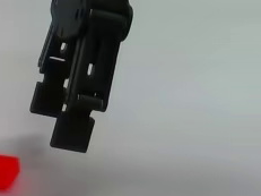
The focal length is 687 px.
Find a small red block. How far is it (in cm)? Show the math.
Location: (1, 172)
Opposite edges: (0, 154), (0, 191)
Span in the image = 191 - 154 = 37 px
Physical span: about 2.0 cm
Depth = focal length * physical span / span in the image = 687 * 2.0 / 37 = 37.1 cm
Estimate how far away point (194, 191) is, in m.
0.373
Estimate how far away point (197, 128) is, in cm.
42.5
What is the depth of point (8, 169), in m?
0.382
